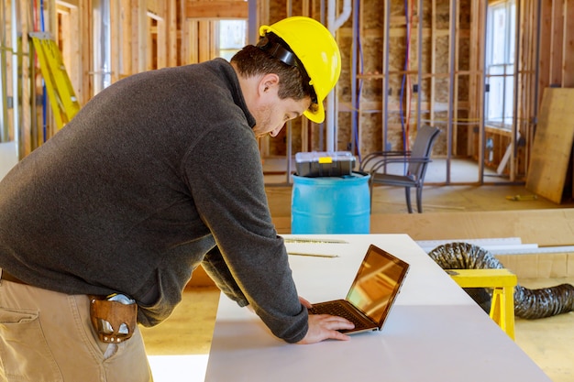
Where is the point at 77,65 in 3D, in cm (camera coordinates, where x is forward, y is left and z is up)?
(811, 244, 146)

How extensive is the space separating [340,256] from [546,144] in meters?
5.93

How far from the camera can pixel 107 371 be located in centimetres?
151

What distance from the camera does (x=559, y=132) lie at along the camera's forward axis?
24.3 ft

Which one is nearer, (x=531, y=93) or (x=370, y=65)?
(x=531, y=93)

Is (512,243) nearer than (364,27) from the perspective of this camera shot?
Yes

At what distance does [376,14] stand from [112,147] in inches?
373

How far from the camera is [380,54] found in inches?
412

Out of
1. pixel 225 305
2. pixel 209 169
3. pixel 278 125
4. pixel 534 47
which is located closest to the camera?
pixel 209 169

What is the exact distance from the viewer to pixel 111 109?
1409mm

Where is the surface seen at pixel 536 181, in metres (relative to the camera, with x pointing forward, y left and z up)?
(7.79, -2.79, 0.10)

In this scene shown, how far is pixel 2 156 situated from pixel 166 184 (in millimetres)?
4823

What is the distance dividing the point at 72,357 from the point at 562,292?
3.05m

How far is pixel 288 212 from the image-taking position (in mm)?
6547

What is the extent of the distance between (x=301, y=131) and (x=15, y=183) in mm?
9486

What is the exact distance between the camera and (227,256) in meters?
1.45

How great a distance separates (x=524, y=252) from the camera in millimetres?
4281

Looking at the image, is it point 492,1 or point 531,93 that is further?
point 492,1

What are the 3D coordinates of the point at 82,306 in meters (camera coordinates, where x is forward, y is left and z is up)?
(1.47, 0.43, -0.24)

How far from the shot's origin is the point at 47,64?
641 centimetres

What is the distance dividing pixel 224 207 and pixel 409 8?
31.4 ft

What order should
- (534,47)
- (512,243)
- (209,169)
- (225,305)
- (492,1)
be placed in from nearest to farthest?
(209,169)
(225,305)
(512,243)
(534,47)
(492,1)

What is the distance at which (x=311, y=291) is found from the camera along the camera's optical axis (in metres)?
2.07
